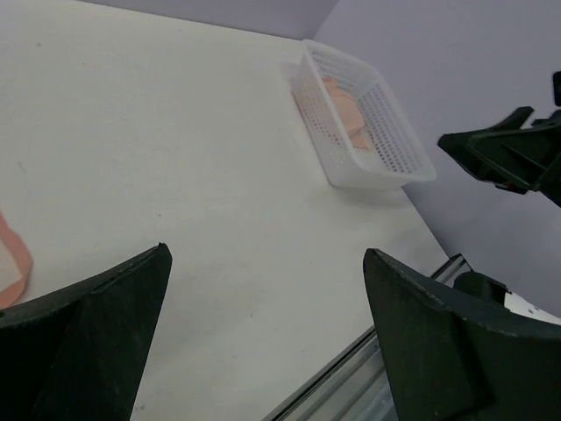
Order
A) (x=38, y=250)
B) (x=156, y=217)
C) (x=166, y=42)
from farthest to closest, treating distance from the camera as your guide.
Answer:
1. (x=166, y=42)
2. (x=156, y=217)
3. (x=38, y=250)

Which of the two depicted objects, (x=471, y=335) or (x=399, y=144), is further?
(x=399, y=144)

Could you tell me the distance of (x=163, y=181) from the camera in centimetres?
48.2

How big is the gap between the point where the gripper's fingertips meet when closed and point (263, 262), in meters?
0.363

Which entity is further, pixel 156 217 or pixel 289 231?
pixel 289 231

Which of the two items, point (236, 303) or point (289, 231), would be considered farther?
point (289, 231)

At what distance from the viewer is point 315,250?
57.8 cm

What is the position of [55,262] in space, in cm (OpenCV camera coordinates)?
(-23.4, 5.2, 35.6)

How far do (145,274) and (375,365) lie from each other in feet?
1.627

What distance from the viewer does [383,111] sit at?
83.9 centimetres

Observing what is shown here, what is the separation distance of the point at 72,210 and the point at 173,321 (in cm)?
17.4

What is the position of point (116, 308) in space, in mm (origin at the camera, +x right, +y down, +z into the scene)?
(-49, 28, 102)

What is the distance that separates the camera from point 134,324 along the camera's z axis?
0.373 feet

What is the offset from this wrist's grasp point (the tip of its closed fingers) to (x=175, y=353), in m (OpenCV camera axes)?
(-0.110, 0.139, 0.232)

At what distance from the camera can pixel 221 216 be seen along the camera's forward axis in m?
0.508

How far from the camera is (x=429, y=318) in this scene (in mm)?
84

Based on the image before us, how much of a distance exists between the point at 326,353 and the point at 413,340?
0.428 meters

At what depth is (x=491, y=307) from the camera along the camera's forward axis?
0.084m

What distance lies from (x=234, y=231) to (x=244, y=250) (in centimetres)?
3.2

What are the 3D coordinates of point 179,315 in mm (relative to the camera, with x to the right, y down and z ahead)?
(-118, 121, 404)

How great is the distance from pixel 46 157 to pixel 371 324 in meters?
0.523

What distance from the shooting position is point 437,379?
0.080 meters

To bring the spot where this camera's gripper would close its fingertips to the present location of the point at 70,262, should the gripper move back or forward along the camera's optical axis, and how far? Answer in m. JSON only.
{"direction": "forward", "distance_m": 0.214}

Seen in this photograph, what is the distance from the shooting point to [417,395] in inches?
3.62

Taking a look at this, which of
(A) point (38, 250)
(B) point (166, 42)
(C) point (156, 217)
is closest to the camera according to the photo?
(A) point (38, 250)

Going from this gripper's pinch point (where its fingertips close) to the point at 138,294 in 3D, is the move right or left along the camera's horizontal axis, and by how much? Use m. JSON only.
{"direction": "left", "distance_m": 0.042}

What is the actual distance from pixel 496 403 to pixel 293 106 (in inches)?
29.38
